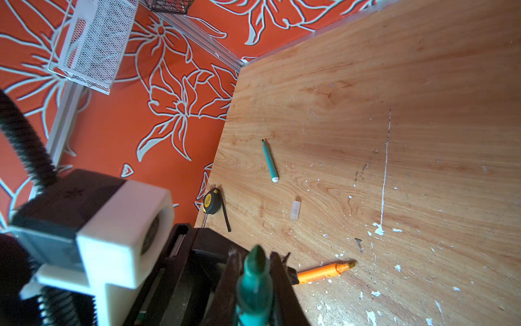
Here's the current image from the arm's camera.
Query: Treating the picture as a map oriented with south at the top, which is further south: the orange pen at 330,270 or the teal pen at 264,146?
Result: The teal pen.
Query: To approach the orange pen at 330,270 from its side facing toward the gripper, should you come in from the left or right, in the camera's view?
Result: Left.
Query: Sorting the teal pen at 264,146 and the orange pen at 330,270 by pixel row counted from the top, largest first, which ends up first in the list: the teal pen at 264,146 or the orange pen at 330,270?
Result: The orange pen.
